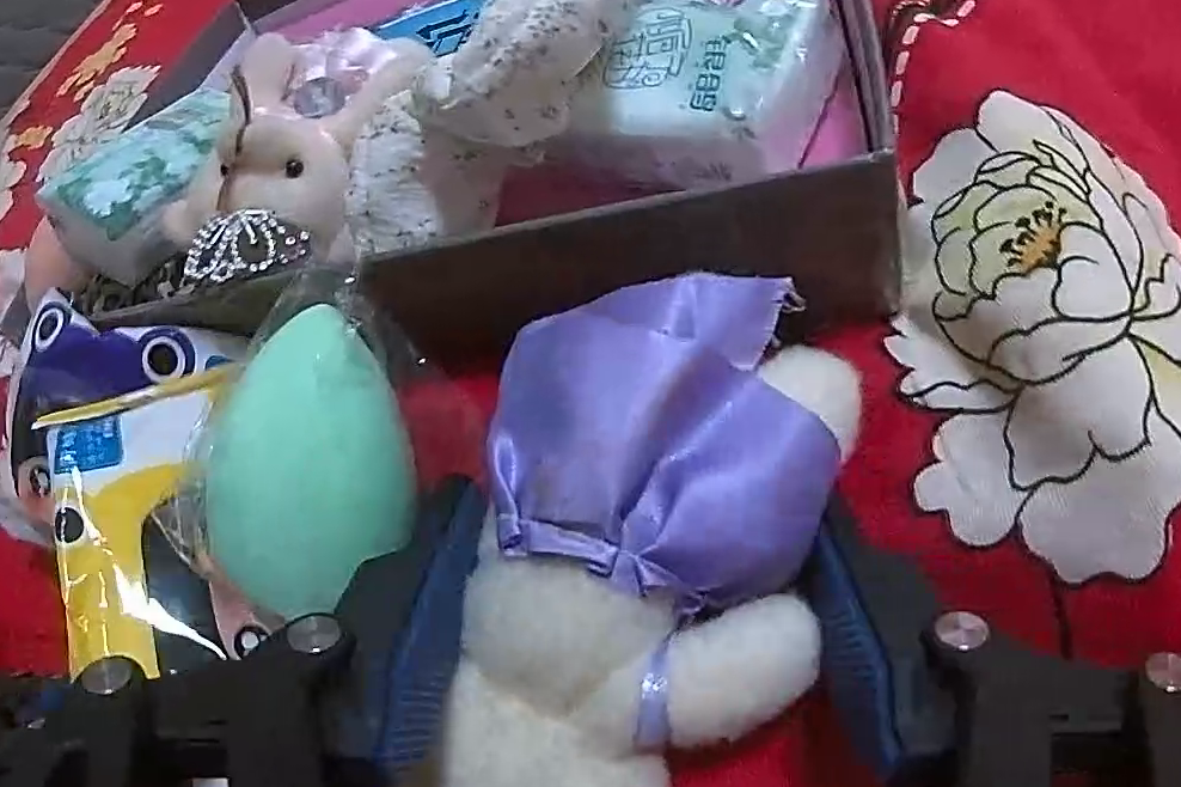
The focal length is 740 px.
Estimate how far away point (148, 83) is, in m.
0.353
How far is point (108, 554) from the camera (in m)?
0.128
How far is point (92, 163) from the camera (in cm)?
17.8
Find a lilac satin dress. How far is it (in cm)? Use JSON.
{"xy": [649, 482], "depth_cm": 9.5}
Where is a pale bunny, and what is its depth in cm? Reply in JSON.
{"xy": [291, 171], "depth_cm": 16.9}
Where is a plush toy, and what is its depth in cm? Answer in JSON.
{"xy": [637, 578], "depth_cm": 9.0}
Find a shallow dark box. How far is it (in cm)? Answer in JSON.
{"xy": [689, 250], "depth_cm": 12.7}
